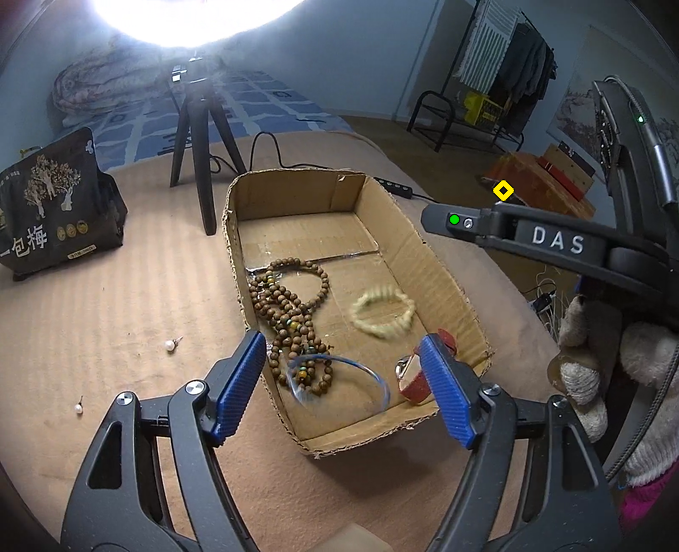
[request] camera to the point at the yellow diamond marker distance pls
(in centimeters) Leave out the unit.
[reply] 133
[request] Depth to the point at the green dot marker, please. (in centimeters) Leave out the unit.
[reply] 13
